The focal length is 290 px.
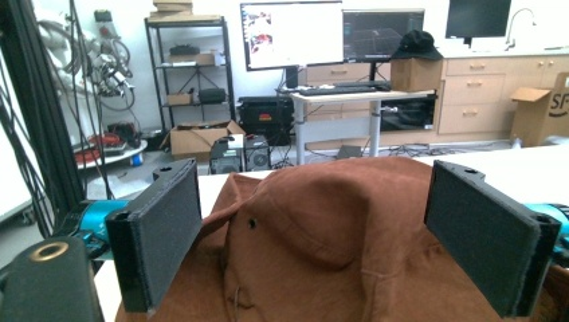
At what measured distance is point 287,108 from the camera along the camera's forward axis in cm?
297.0

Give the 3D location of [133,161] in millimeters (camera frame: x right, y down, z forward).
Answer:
(-1392, 5, 2673)

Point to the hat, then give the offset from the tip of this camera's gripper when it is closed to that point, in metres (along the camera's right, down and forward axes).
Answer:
[336, 235], offset (0.022, 0.038, 0.064)

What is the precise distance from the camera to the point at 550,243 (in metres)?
0.061

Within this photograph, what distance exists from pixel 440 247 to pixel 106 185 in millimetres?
1063

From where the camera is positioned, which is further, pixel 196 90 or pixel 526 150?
pixel 196 90

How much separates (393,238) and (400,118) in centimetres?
309.0

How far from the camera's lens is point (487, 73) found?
111.23 inches

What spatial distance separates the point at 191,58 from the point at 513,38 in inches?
135.95

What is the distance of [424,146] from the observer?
9.707 ft

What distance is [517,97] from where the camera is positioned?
2790 mm

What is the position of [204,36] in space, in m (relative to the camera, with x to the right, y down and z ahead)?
(-0.861, -1.337, 3.124)

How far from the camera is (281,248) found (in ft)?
0.668

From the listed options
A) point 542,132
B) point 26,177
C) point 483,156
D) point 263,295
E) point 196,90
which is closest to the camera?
point 263,295

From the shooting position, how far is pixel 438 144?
9.917 feet

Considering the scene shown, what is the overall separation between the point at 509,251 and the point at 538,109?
3.427 m

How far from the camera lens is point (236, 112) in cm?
316.2
